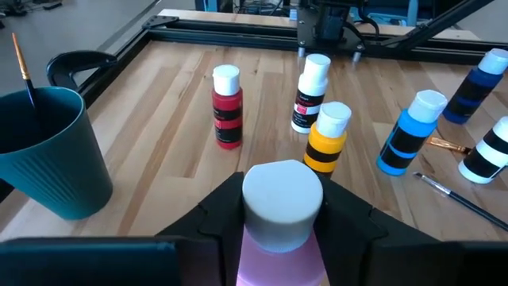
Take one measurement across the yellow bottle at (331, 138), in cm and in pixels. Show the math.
True span: about 3.2 cm
Edges: (310, 131), (344, 143)
Span in pixels = sqrt((344 - 310)^2 + (143 - 131)^2) = 36 px
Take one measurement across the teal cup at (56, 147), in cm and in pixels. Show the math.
True span: about 11.2 cm
Edges: (56, 87), (56, 213)
Span in pixels = 213 - 87 = 126 px
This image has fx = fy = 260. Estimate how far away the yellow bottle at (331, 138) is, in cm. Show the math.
Depth = focal length * true span / span in pixels = 260 * 3.2 / 36 = 23.1 cm
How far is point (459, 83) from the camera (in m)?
0.449
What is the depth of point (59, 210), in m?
0.232
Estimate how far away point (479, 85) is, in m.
0.327
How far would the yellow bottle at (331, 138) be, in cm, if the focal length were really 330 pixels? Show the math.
Depth = focal length * true span / span in pixels = 330 * 3.2 / 36 = 29.3 cm
